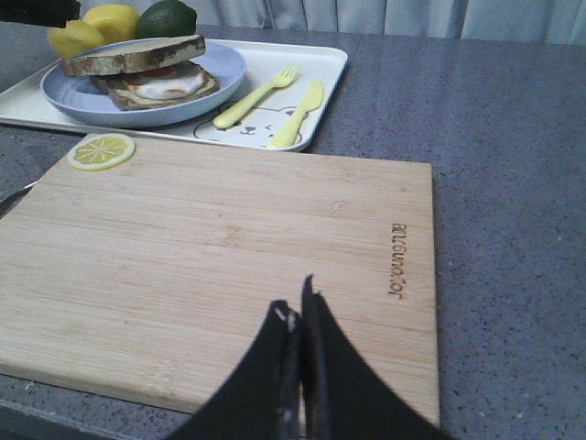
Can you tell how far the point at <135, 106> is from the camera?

Around 45.8 cm

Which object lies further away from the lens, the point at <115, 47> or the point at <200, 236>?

The point at <115, 47>

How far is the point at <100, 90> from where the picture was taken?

Around 52.9 cm

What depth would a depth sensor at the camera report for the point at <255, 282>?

Around 29.0 cm

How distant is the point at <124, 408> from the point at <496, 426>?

Around 19.5 cm

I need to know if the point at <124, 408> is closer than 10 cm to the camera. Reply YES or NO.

NO

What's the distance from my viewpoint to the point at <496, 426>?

Around 23.2 cm

